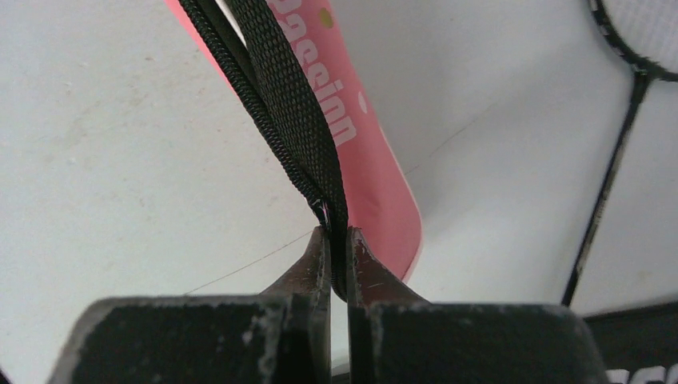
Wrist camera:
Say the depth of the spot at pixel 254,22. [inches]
It's about 5.1in away.
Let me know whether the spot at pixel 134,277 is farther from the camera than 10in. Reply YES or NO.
NO.
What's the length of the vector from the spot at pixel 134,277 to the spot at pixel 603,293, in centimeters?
Roughly 36.3cm in a straight line.
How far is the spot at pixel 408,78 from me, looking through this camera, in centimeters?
Looks like 22.7cm.
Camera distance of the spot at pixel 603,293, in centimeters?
Depth: 29.3cm.
